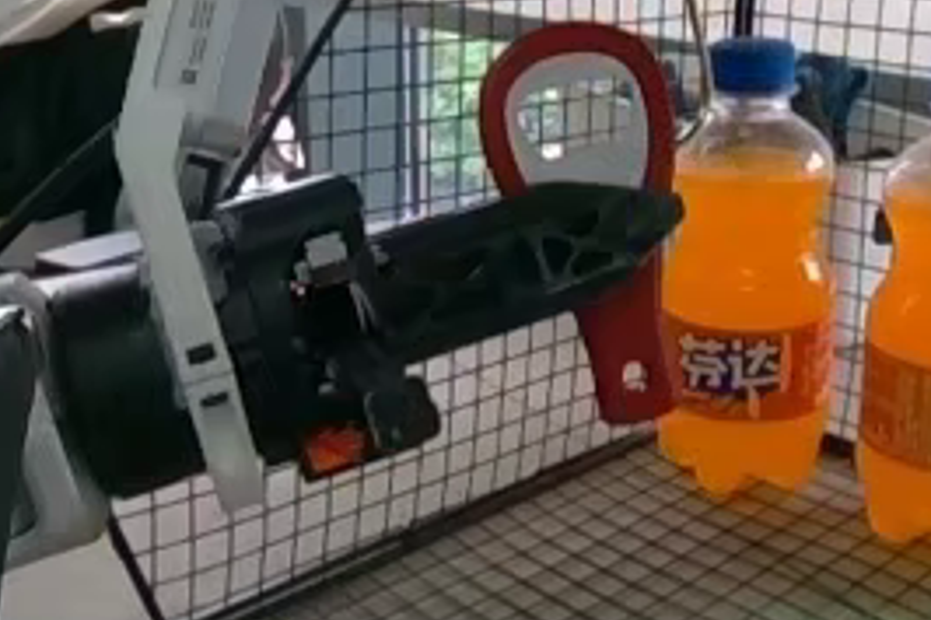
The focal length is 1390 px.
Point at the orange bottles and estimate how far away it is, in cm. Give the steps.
Location: (747, 260)
Opposite edges: (743, 492), (753, 41)
Span in the image = sqrt((753 - 743)**2 + (492 - 41)**2) = 451 px
Real span ~ 15.5 cm
Depth = focal length * real span / span in the image = 1390 * 15.5 / 451 = 47.8 cm
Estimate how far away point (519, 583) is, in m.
0.436
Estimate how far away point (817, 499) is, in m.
0.478
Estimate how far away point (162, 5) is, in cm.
28.5
